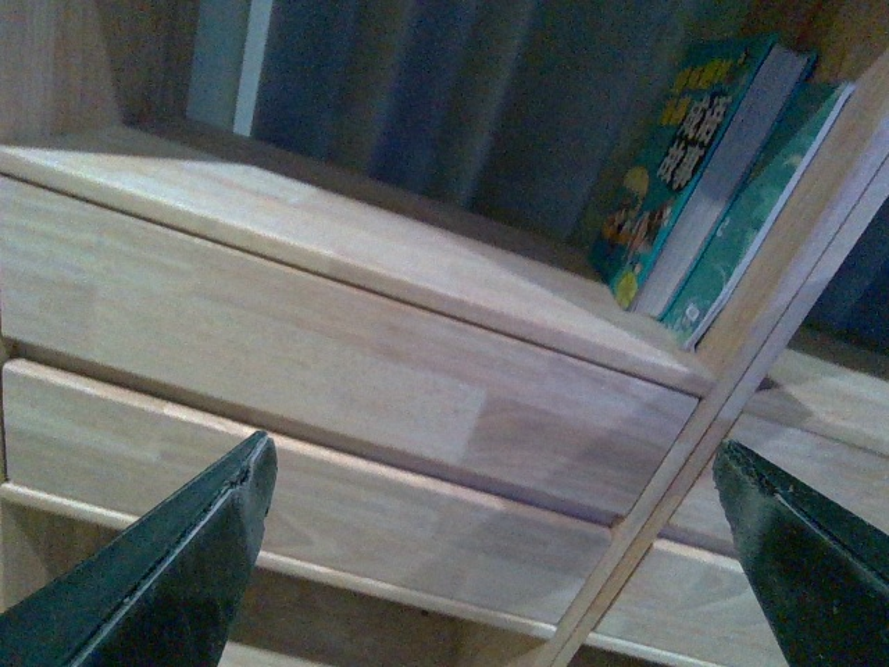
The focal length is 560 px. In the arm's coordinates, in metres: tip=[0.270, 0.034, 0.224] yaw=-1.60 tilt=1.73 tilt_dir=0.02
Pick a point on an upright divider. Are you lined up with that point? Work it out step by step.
Upright divider: at (723, 377)
Where the gripper would land if lowered straight down: below the picture
Offset right in the picture ≈ 0.240 m
Offset up in the picture ≈ 0.306 m
Picture right, in the arm's axes = (cos(yaw), sin(yaw)) = (cos(-1.60), sin(-1.60)) = (-0.029, -1.000)
Picture up, in the arm's axes = (-sin(yaw), cos(yaw)) = (1.000, -0.029)
Move = offset right × picture right + offset up × picture up = 0.240 × (-0.029, -1.000) + 0.306 × (1.000, -0.029) = (0.299, -0.249) m
Target = tip + move = (0.270, 0.034) + (0.299, -0.249) = (0.569, -0.215) m
Distance to move = √(0.299² + (-0.249)²) = 0.389 m
Lined up (within 0.02 m)? 0.389 ≥ 0.02, so no
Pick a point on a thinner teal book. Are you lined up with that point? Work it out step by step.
Thinner teal book: at (763, 209)
Where the gripper would land if lowered straight down: below the picture
Offset right in the picture ≈ 0.229 m
Offset up in the picture ≈ 0.346 m
Picture right, in the arm's axes = (cos(yaw), sin(yaw)) = (cos(-1.60), sin(-1.60)) = (-0.029, -1.000)
Picture up, in the arm's axes = (-sin(yaw), cos(yaw)) = (1.000, -0.029)
Move = offset right × picture right + offset up × picture up = 0.229 × (-0.029, -1.000) + 0.346 × (1.000, -0.029) = (0.339, -0.239) m
Target = tip + move = (0.270, 0.034) + (0.339, -0.239) = (0.609, -0.205) m
Distance to move = √(0.339² + (-0.239)²) = 0.415 m
Lined up (within 0.02 m)? 0.415 ≥ 0.02, so no
